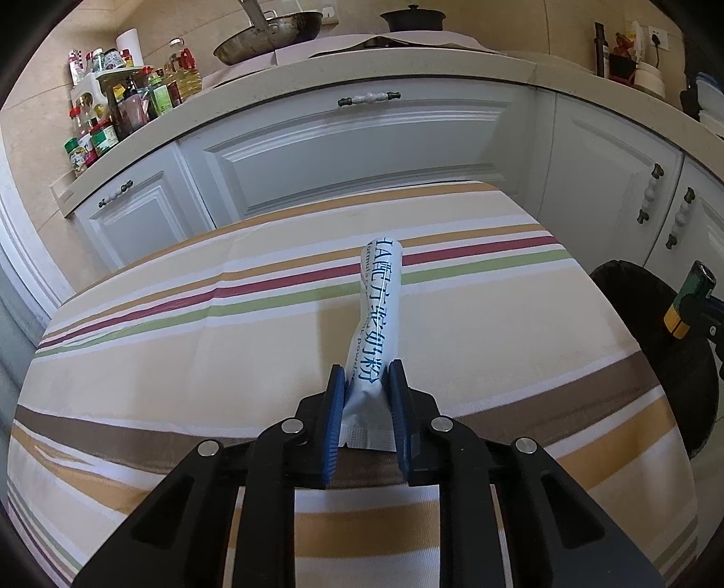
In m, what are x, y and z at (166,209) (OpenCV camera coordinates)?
(-0.449, -0.212, 0.480)

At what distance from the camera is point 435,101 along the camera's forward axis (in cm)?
44.3

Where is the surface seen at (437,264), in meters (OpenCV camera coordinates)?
(0.051, -0.028, 0.193)

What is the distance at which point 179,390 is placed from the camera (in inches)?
5.76

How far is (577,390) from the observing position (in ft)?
0.368

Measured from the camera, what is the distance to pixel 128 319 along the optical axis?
0.204 metres

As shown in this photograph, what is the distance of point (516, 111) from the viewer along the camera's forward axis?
460 millimetres

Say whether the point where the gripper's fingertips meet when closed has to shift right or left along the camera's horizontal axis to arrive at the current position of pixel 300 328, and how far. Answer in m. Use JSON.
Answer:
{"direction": "left", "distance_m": 0.041}

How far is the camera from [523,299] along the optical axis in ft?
0.525

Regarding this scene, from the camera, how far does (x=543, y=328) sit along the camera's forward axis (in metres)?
0.143

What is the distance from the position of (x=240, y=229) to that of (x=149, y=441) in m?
0.229

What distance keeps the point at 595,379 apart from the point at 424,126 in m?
0.556

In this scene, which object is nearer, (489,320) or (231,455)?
(231,455)

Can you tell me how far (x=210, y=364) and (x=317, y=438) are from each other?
12.4cm

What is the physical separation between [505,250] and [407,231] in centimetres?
8.2

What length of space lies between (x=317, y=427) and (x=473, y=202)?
252 mm

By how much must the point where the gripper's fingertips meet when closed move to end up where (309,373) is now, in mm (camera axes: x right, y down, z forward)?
(-31, 4, 17)

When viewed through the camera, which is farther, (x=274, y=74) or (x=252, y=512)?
(x=274, y=74)

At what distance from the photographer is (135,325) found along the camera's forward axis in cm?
19.6

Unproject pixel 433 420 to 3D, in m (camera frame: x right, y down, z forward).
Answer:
(0.020, 0.035, 0.076)

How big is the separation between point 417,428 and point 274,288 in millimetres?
158

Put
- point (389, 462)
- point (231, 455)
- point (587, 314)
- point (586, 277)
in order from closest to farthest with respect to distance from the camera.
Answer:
point (231, 455) → point (389, 462) → point (587, 314) → point (586, 277)

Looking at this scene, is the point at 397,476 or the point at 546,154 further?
the point at 546,154

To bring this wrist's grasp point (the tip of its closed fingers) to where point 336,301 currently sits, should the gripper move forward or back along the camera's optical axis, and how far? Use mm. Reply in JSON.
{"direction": "forward", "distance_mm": 52}

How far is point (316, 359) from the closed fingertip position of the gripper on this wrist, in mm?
36

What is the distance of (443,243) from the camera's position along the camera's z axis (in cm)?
21.0

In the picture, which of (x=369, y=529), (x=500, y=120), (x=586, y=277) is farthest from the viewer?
(x=500, y=120)
